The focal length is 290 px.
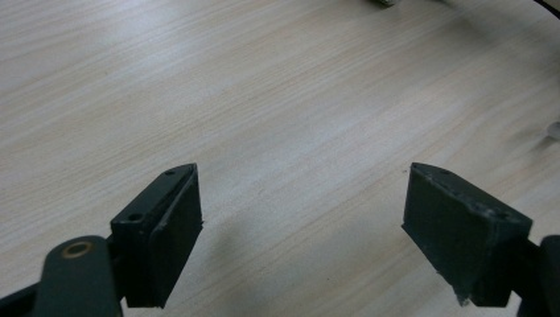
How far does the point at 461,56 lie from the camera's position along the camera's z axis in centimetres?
15.9

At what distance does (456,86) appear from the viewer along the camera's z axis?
0.15 meters

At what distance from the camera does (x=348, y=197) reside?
0.403 ft

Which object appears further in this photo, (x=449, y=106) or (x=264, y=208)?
(x=449, y=106)

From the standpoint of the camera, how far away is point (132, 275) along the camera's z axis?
0.06 m

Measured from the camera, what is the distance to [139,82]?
6.07 inches

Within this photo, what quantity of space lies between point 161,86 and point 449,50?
162 mm

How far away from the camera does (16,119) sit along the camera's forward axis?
144 millimetres

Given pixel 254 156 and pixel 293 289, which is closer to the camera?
pixel 293 289

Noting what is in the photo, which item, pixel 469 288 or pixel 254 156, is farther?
pixel 254 156

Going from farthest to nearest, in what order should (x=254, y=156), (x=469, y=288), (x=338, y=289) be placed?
(x=254, y=156) → (x=338, y=289) → (x=469, y=288)

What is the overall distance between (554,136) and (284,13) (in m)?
0.15

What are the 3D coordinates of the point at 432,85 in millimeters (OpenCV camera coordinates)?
(81, -38, 150)

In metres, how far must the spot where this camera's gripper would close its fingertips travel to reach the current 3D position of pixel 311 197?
0.01

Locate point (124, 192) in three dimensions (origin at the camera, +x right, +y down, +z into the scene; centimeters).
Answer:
(-6.8, 1.5, 12.6)

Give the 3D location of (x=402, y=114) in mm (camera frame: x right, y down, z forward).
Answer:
(62, -22, 142)

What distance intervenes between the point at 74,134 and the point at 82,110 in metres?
0.01

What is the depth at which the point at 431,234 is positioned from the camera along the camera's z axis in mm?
82

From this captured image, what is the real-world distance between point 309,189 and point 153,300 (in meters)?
0.07

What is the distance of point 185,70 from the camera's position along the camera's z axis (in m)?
0.16

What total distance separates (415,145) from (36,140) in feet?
0.60

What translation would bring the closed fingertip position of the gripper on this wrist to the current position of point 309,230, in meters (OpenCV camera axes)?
(0.002, 0.023, 0.005)

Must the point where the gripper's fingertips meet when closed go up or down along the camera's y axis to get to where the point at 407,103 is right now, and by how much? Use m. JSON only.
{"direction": "up", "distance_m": 0.034}

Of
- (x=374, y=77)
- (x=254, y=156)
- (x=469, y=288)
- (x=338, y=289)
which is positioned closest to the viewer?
(x=469, y=288)

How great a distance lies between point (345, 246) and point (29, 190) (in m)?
0.14

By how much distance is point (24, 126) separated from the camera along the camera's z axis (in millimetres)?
142

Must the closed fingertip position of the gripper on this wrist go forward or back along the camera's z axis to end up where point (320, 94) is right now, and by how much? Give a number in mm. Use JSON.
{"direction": "forward", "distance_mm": 36}
